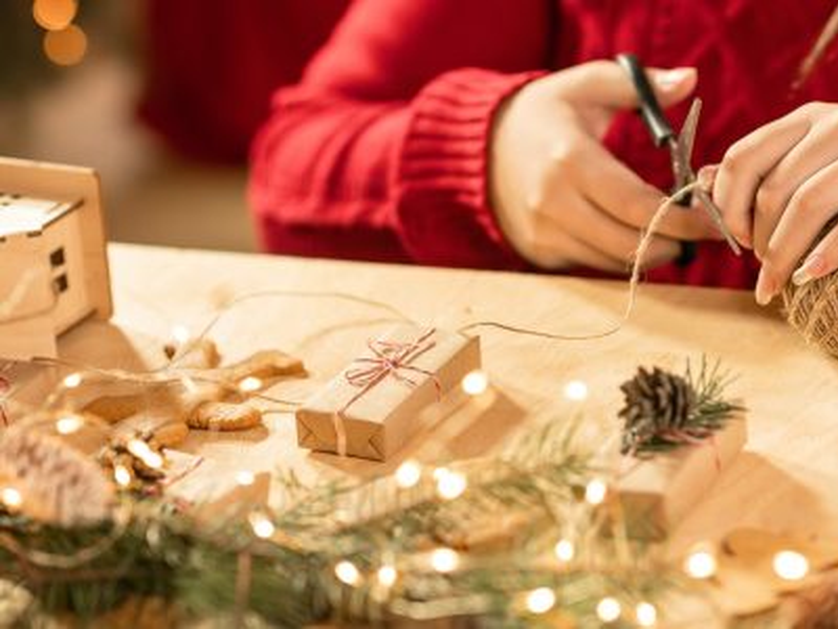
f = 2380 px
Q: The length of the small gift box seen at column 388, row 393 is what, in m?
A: It's 0.115 m long.
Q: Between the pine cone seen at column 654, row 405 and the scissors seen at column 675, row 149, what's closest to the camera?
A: It's the pine cone.
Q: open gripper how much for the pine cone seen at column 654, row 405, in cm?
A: I'd say 5.1 cm.
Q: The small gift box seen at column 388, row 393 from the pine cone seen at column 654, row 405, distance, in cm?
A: Best guess: 16.0 cm.
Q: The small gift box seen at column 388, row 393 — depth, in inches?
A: The camera is 52.2 in from the small gift box seen at column 388, row 393.
